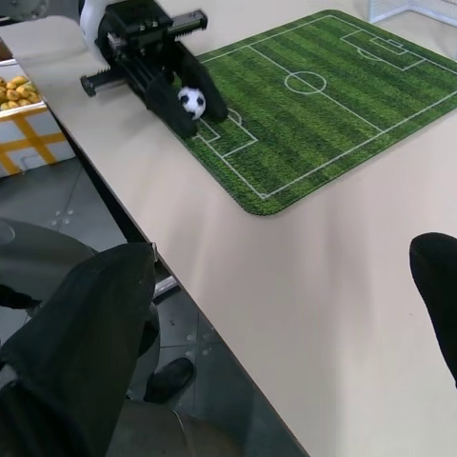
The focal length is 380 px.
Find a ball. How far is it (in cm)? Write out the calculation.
Location: (191, 97)
Edge pixels: (181, 88), (203, 112)
Size in pixels = sqrt((203 - 181)^2 + (112 - 88)^2) = 33 px
True size: about 2.2 cm
Depth = focal length * true size / size in pixels = 380 * 2.2 / 33 = 25.3 cm
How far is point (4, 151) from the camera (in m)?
1.197
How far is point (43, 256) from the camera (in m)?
0.420
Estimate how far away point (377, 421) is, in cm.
14.6
